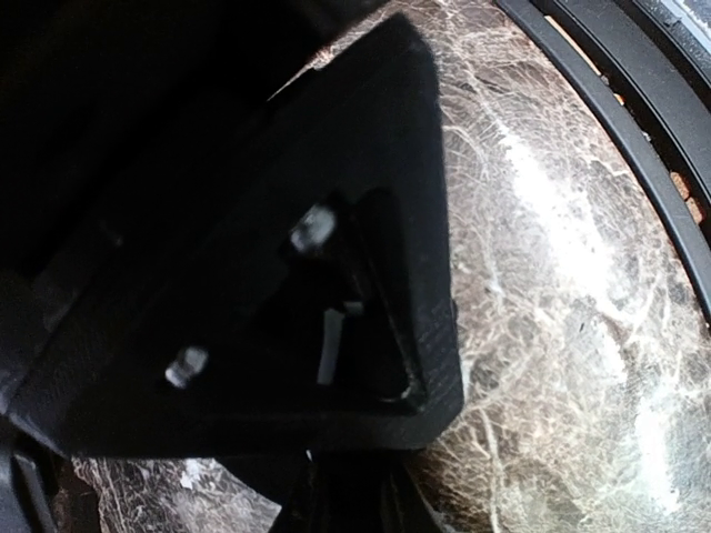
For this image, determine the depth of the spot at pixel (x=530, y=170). 3.7 inches
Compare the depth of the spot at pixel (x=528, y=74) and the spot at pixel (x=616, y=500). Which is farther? the spot at pixel (x=528, y=74)
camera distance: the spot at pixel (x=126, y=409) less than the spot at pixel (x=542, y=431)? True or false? true
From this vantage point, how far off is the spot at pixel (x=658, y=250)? 3.1 inches
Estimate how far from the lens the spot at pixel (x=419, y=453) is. 3.7 inches
